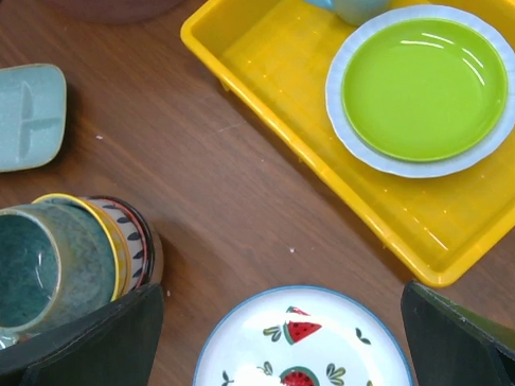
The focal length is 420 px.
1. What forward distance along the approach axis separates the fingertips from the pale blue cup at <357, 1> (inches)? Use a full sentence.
The fingertips would draw even with the pale blue cup at <357, 1> after a forward move of 14.7 in.
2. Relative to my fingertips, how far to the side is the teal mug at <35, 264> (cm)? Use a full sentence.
The left/right gap between the gripper fingers and the teal mug at <35, 264> measures 22.5 cm left.
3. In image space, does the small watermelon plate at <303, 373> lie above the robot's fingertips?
No.
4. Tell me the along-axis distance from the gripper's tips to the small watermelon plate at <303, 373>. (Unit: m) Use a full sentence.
In the pointing direction, the distance still to close between the jaws and the small watermelon plate at <303, 373> is 0.076 m.
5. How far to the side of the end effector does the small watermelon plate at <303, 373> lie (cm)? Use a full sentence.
The lateral offset of the small watermelon plate at <303, 373> from the gripper fingertips is 1.9 cm right.
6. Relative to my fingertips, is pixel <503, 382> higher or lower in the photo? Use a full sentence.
Pixel <503, 382> is lower in the photo.
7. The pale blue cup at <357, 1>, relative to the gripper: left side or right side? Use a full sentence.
To center on the pale blue cup at <357, 1>, the arm must translate right.
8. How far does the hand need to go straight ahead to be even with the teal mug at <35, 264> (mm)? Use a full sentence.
The axial distance from the jaws to the teal mug at <35, 264> is 141 mm.
